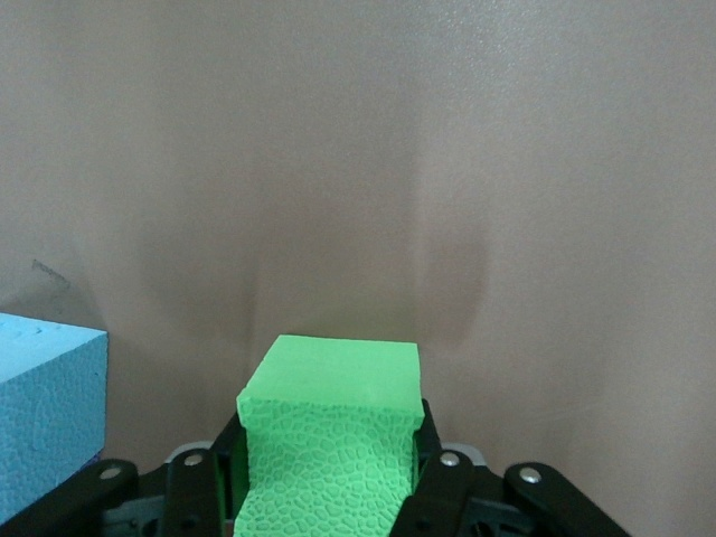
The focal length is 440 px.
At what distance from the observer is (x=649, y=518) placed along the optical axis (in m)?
0.19

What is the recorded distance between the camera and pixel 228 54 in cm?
17.3

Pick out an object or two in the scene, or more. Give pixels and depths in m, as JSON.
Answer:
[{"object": "green block", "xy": [332, 442], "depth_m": 0.132}]

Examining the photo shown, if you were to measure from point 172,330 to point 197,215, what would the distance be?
0.176 feet

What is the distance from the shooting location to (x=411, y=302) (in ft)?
0.60

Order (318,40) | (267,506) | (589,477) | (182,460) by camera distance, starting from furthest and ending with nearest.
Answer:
(589,477)
(318,40)
(267,506)
(182,460)

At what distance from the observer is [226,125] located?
178 mm

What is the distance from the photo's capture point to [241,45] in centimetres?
17.2

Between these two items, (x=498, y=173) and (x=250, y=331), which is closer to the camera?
(x=498, y=173)

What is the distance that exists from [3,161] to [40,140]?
20 mm

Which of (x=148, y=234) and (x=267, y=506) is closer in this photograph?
(x=267, y=506)

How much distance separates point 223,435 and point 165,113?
13.2 cm

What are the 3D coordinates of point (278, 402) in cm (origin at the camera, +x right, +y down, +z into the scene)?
(-2.5, 3.9, 13.0)

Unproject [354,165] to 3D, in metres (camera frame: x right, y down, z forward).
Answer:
(-0.003, -0.044, 0.176)

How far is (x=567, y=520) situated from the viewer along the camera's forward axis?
0.299 ft

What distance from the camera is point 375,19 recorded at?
16.6cm

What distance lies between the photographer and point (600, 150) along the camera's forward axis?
0.550 feet

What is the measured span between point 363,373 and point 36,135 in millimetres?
173
